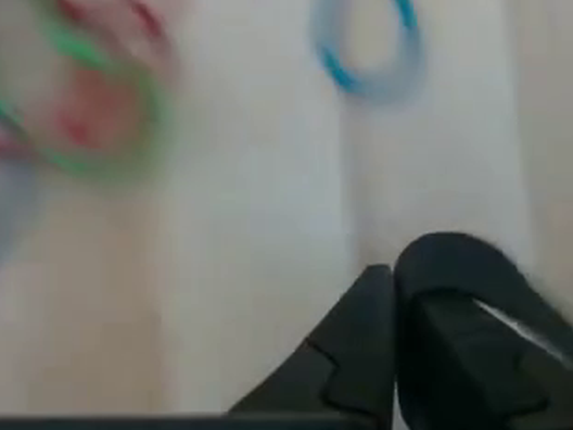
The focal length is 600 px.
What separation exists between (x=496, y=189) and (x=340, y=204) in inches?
1.65

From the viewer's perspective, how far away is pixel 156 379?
0.470 feet

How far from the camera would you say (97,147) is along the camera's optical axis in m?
0.151

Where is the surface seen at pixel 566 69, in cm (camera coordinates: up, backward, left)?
(4.1, -16.1, -7.9)

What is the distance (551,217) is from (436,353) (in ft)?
0.301

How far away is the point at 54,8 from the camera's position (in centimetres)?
15.6

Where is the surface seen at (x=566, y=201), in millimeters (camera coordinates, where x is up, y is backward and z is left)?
(4, -155, -75)

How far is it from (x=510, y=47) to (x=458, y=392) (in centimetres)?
12.1

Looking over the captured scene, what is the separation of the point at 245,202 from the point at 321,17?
0.179 feet

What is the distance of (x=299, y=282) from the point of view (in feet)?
0.486

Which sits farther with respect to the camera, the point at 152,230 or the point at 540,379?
the point at 152,230

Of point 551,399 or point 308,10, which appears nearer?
point 551,399

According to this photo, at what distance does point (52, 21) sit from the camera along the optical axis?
6.13 inches

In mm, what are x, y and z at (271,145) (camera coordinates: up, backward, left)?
(18, -154, 3)

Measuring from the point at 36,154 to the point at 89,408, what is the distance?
0.200 feet

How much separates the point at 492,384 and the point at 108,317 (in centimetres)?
10.4

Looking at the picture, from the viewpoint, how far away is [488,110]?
0.158m

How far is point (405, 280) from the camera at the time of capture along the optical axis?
0.098m

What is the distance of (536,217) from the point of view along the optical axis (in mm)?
153

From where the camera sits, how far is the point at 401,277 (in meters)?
0.099

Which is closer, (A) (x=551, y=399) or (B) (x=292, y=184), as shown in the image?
(A) (x=551, y=399)
